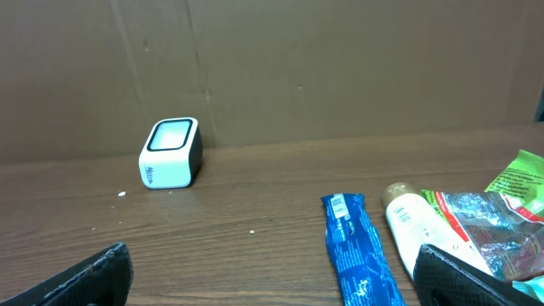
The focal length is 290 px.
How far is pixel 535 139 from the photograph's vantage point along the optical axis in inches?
20.77

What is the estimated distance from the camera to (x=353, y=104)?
0.595m

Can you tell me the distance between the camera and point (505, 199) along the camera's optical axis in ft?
1.064

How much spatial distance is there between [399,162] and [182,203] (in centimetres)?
37.2

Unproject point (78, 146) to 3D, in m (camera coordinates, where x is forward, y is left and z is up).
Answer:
(0.685, 0.458, 0.015)

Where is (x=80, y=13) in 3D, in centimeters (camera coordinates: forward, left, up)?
(55.4, 36.7, 26.8)

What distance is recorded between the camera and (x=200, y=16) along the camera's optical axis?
1.780 ft

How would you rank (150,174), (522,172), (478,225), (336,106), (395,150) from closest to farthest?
(478,225), (522,172), (150,174), (395,150), (336,106)

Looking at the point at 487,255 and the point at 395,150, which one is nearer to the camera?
the point at 487,255

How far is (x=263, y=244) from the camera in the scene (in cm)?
36.4

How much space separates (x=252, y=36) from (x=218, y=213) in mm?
334

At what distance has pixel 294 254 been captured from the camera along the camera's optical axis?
343 millimetres

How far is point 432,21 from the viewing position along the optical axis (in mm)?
518

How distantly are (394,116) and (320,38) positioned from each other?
8.69 inches

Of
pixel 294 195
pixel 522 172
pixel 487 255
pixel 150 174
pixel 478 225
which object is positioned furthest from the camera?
pixel 150 174

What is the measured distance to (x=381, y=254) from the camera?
0.291 meters

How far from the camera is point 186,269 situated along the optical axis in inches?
13.35

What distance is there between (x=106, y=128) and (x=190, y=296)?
0.504 metres

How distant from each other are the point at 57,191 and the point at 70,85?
0.761 ft

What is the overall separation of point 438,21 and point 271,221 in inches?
18.12

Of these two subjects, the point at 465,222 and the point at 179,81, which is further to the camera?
the point at 179,81

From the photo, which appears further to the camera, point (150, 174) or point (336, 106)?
point (336, 106)

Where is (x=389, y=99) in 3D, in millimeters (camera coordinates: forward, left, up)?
(585, -235, 107)
